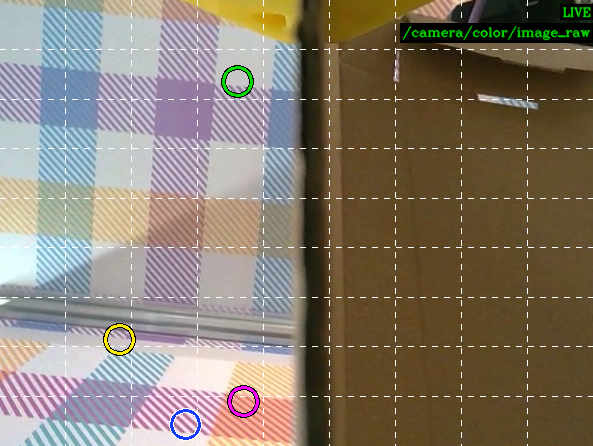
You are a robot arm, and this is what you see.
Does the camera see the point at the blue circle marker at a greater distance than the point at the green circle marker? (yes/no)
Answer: no
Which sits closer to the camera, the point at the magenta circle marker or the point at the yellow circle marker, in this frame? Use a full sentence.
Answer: Out of the point at the magenta circle marker and the point at the yellow circle marker, closest to the camera is the point at the magenta circle marker.
